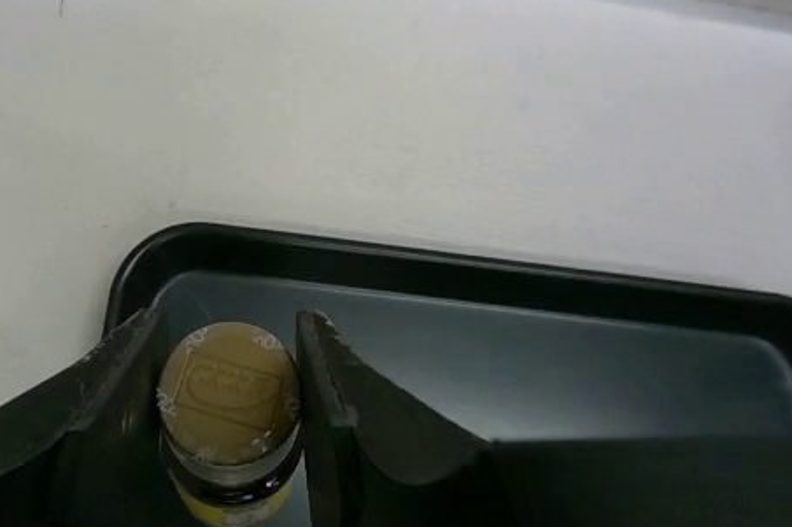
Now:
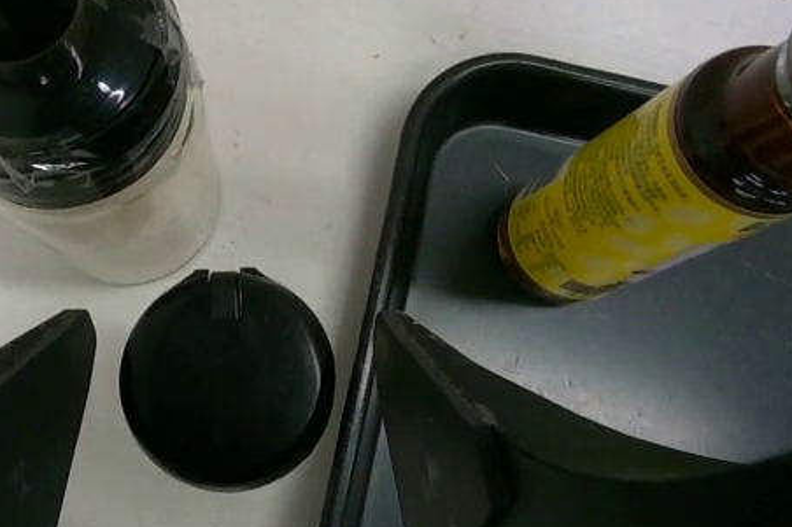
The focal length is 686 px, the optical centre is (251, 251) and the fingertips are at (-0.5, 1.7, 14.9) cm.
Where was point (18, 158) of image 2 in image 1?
out of view
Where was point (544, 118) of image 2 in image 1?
[234, 263]
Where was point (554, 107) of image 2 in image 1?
[242, 255]
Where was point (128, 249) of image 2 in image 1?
out of view
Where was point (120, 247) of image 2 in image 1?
out of view
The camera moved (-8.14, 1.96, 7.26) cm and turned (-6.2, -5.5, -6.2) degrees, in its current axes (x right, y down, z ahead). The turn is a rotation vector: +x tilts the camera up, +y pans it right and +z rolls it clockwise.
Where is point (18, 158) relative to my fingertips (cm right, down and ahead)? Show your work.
In image 1: out of view, so can't triangulate
Estimated depth: about 13.2 cm
Right of the camera = (x - centre x) * depth / focal length = (18 - 251) * 13.2 / 686 = -4.5 cm
Down from the camera = (y - centre y) * depth / focal length = (158 - 251) * 13.2 / 686 = -1.8 cm
Offset = (right, down, depth) - fingertips = (-4.5, -1.8, 13.2) - (-0.5, 1.7, 14.9) = (-4.0, -3.5, -1.7) cm
Between the fingers? no
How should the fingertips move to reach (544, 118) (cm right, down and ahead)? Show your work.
In image 1: (234, 263)
Lens distortion: small
Corrected for the turn = (234, 263) rotated by (6.2, 5.5, 6.2) degrees = (303, 190)
Disparity in x = 303 - 544 = -241 px
Pixels from centre = 303 - 251 = 52 px
Depth = (focal length * move right - pixels from centre * move ahead) / disparity = (686 * (-8.14) - 52 * 7.26) / (-241) = (-5584.04 - 377.52) / (-241) = -5961.56 / (-241) = 24.7 cm
Right of the camera = (x - centre x) * depth / focal length = (544 - 251) * 24.7 / 686 = 10.5 cm
Down from the camera = (y - centre y) * depth / focal length = (118 - 251) * 24.7 / 686 = -4.8 cm
Offset = (right, down, depth) - fingertips = (10.5, -4.8, 24.7) - (-0.5, 1.7, 14.9) = (11.0, -6.5, 9.8) cm
Between the fingers? no
